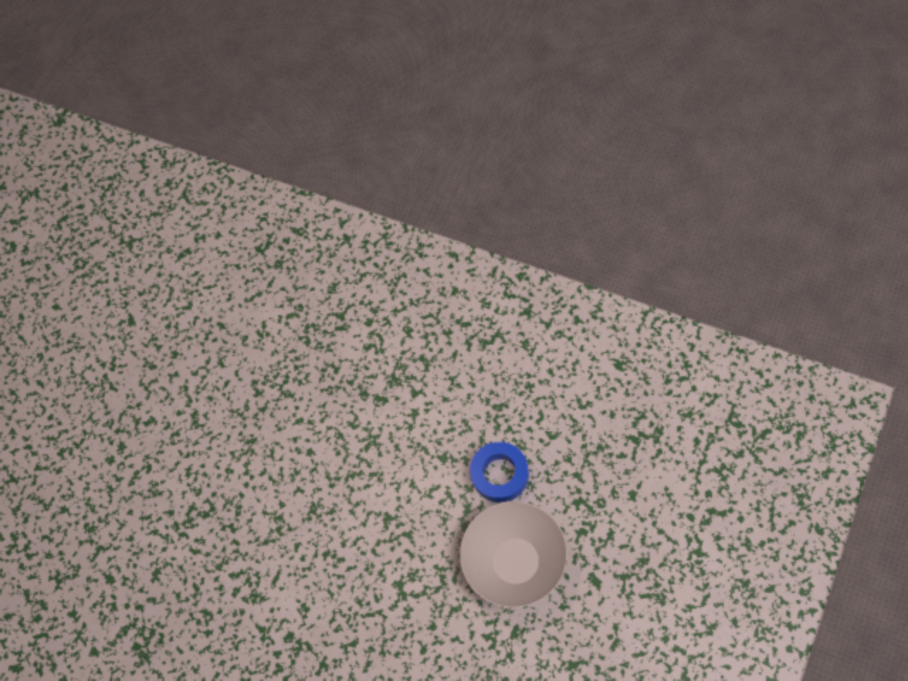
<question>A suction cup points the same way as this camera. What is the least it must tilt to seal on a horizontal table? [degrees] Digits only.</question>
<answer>25</answer>
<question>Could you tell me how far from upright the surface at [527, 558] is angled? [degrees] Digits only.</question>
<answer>90</answer>
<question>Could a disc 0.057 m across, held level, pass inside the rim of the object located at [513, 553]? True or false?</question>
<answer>true</answer>
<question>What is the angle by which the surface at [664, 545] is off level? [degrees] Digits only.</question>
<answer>0</answer>
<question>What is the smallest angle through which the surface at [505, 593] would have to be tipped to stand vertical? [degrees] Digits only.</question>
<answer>42</answer>
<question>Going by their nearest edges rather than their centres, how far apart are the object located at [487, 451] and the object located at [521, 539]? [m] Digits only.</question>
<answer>0.015</answer>
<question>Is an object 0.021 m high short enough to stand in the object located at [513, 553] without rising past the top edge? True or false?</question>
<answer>true</answer>
